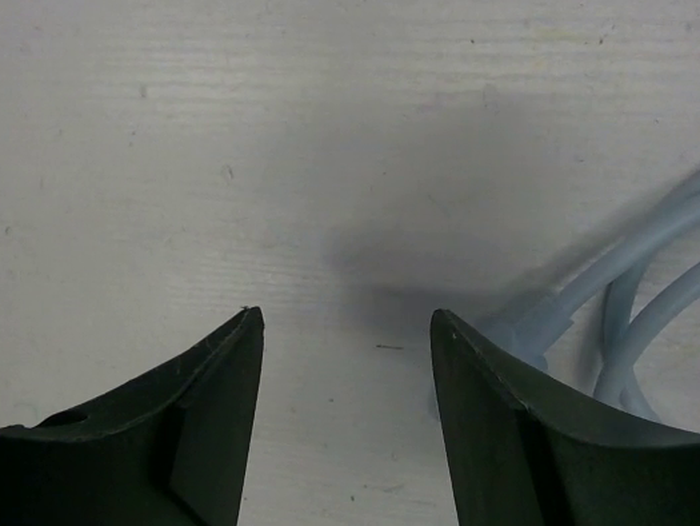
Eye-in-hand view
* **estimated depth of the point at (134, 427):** 66 millimeters
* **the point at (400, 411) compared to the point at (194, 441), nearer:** the point at (194, 441)
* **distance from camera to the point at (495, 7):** 150 millimeters
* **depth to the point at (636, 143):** 150 millimeters
